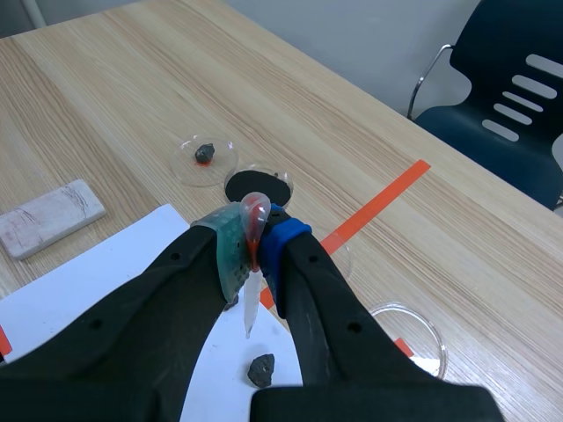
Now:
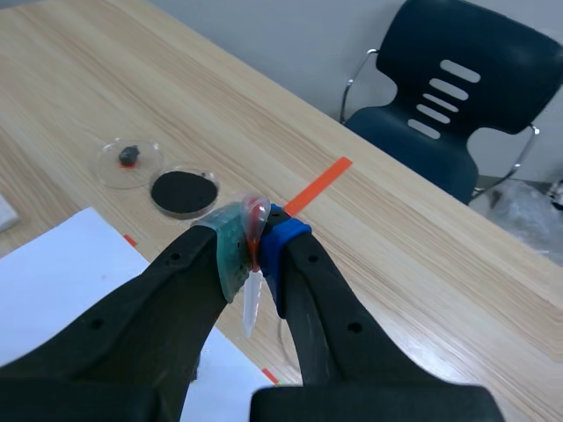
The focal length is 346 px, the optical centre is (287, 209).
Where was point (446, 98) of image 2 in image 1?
[530, 96]
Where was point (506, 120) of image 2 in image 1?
out of view
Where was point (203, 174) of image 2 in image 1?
[276, 174]
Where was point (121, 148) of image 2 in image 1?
[198, 145]
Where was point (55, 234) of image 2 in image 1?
[137, 228]
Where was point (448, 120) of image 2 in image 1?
[529, 121]
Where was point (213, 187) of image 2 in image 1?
[286, 188]
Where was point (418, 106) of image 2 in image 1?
[495, 106]
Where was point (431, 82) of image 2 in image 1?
[513, 79]
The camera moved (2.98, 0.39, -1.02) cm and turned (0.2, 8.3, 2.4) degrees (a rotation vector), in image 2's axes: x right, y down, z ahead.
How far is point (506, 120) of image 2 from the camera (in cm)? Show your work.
In image 1: out of view, so can't triangulate
Depth ≈ 90.0 cm
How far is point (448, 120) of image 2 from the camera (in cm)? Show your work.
In image 1: (529, 121)
Lens distortion: small
Without the rotation = (529, 121) rotated by (-0.2, -8.3, -2.4) degrees = (457, 121)
Shift in x = 457 - 448 = 9 px, too small to triangulate
Depth ≈ 103.2 cm
